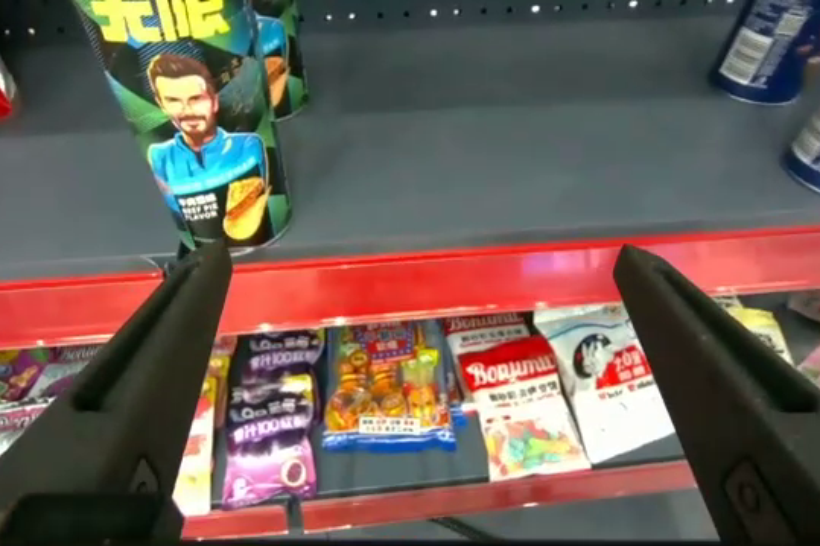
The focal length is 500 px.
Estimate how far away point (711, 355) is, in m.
0.091
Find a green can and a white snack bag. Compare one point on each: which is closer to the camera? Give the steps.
Green can: at (178, 50), depth: about 19.7 cm
White snack bag: at (604, 367), depth: about 64.7 cm
Depths: 19.7 < 64.7
Closer: green can
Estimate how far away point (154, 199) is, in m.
0.309
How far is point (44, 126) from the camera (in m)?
0.363
